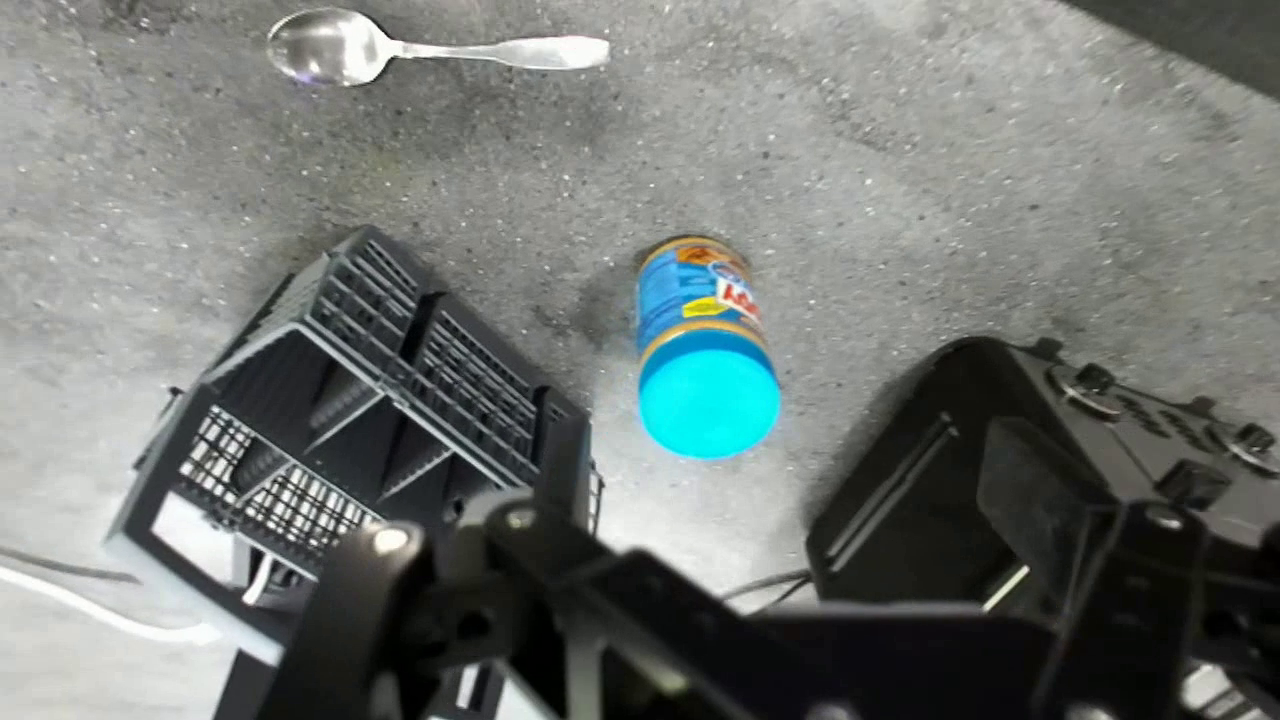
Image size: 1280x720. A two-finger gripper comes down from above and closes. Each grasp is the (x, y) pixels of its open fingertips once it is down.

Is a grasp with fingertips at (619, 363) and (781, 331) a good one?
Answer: Yes

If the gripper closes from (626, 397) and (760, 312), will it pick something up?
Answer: Yes

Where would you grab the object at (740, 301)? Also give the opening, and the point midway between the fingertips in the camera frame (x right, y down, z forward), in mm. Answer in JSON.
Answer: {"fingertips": [[621, 384], [788, 357]], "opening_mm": 90, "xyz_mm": [31, 4, 392]}

